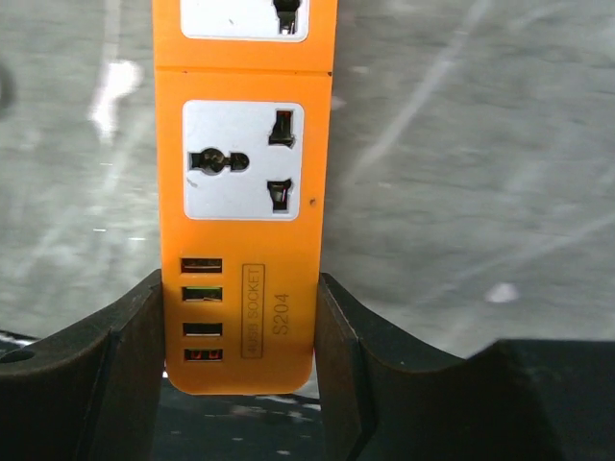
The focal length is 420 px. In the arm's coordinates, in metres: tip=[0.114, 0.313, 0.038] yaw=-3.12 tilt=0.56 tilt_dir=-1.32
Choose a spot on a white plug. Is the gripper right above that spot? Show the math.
White plug: at (241, 133)
Going straight down, the gripper lands at: (246, 280)
Offset right in the image ≈ 0.002 m
Offset up in the image ≈ 0.053 m
Image right, in the arm's axes = (cos(yaw), sin(yaw)) = (cos(-3.12), sin(-3.12)) = (-1.000, -0.022)
Image up, in the arm's axes = (-sin(yaw), cos(yaw)) = (0.022, -1.000)
Move = offset right × image right + offset up × image up = 0.002 × (-1.000, -0.022) + 0.053 × (0.022, -1.000) = (-0.001, -0.053) m
Target = tip + move = (0.114, 0.313) + (-0.001, -0.053) = (0.113, 0.260) m
Distance to move = √((-0.001)² + (-0.053)²) = 0.053 m
Lined up (within 0.02 m)? 0.053 ≥ 0.02, so no
